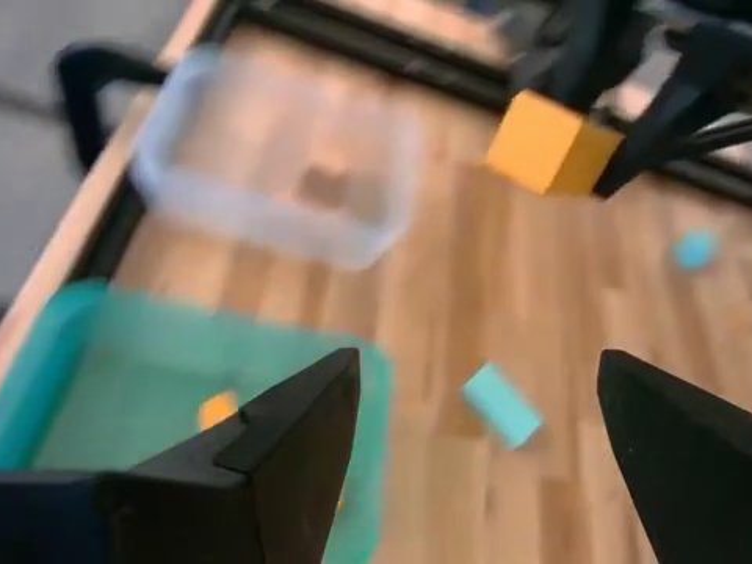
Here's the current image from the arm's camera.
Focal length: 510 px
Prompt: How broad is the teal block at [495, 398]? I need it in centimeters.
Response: 3.4 centimeters

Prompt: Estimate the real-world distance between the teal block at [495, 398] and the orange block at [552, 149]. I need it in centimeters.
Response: 22.9 centimeters

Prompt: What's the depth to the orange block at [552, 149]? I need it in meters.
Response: 0.205 meters

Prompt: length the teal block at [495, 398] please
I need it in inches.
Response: 2.4 inches

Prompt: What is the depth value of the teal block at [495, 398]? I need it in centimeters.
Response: 38.6 centimeters

